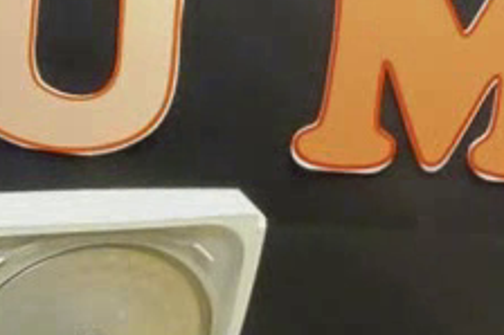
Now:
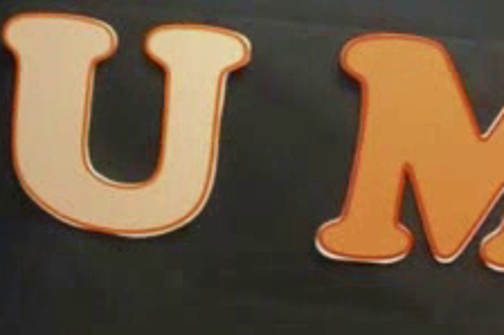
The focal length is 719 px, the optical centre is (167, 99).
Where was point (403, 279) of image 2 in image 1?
[387, 190]
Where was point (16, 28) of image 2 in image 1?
out of view
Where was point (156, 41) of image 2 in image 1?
out of view
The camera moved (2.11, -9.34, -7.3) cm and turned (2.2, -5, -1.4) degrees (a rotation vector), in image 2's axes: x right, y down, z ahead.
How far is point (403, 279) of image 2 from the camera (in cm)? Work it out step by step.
Same point in image 1: (387, 190)
Lens distortion: too large to triangulate
Depth by eye ≈ 80.1 cm
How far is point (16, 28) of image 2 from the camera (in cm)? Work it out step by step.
Same point in image 1: out of view, so can't triangulate
Depth by eye ≈ 88.5 cm
